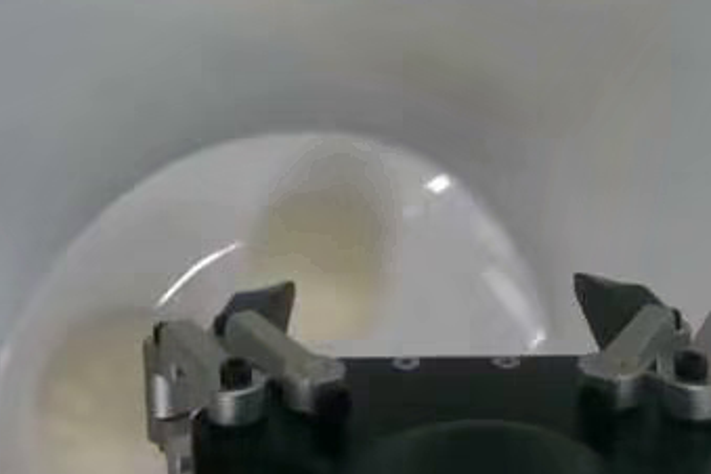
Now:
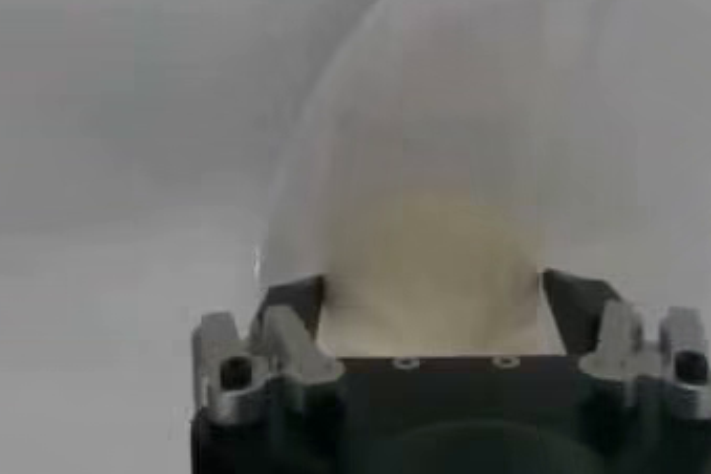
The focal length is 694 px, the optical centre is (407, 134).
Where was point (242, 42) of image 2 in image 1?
[19, 209]
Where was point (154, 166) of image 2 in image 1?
out of view
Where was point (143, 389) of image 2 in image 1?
out of view
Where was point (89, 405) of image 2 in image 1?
out of view
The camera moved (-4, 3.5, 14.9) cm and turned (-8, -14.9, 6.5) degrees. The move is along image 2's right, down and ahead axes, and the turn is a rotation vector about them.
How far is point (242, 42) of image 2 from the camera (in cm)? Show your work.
Match in image 1: (19, 209)
Lens distortion: small
Without the rotation = (19, 209) rotated by (8, 14.9, -6.5) degrees = (236, 138)
Parallax in y = 138 − 42 = 96 px
Pixels from centre = 138 − 134 = 4 px
Depth = (focal length × move down − pixels from centre × move ahead) / parallax = (694 × 3.5 − 4 × 14.9) / 96 = (2429 − 59.6) / 96 = 2369.4 / 96 = 24.7 cm
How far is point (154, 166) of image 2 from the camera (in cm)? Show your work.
Match in image 1: out of view, so can't triangulate
Depth ≈ 24.7 cm
